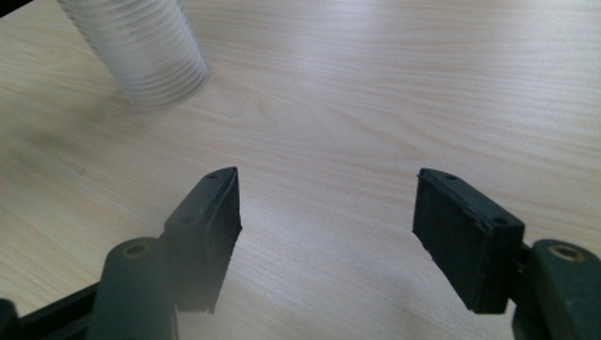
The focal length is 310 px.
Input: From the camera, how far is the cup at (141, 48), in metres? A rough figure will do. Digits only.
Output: 0.20
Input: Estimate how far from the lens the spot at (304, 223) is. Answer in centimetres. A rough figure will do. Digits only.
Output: 16
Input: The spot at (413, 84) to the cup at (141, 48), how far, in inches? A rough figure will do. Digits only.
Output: 7
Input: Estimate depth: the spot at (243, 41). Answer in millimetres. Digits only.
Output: 281
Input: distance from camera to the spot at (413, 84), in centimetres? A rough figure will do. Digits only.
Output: 21
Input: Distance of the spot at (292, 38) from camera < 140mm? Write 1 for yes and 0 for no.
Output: 0
